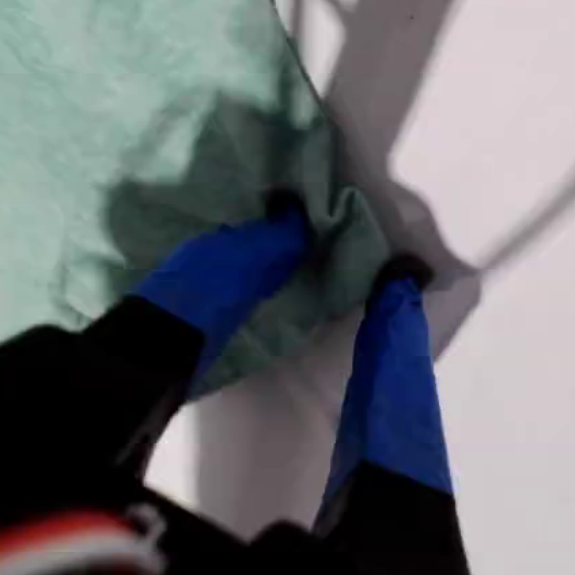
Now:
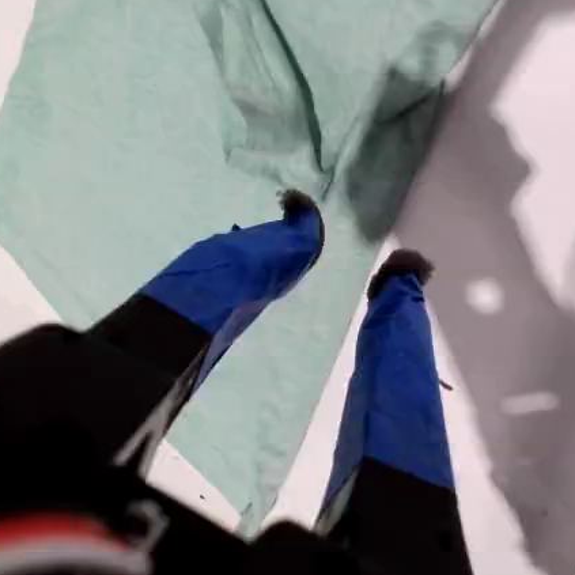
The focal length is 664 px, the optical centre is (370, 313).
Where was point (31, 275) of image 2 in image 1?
out of view
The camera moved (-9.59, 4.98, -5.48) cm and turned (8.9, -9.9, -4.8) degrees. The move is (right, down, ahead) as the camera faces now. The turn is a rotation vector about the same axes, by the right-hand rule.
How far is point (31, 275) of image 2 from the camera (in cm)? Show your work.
In image 1: out of view, so can't triangulate
Depth by eye ≈ 38.4 cm
